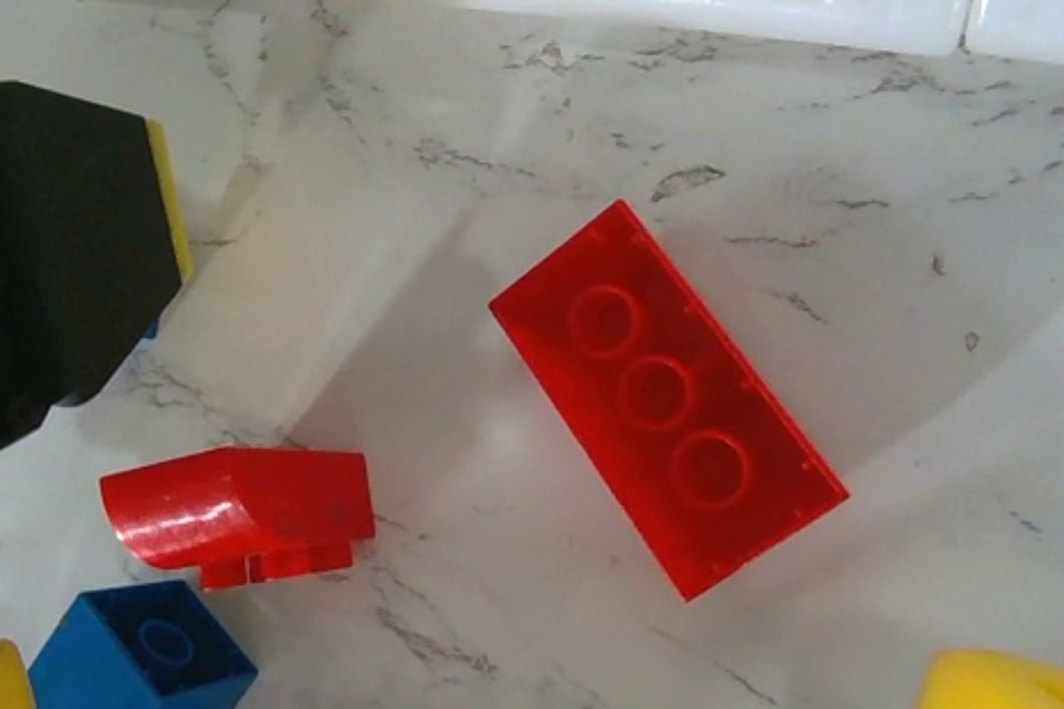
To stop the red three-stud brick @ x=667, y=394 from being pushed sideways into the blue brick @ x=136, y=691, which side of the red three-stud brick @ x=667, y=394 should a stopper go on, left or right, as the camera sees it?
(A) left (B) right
A
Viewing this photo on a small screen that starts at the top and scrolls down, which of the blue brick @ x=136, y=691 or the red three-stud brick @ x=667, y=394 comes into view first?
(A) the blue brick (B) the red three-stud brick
B
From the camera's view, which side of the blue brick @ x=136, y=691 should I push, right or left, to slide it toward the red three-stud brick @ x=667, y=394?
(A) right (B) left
B
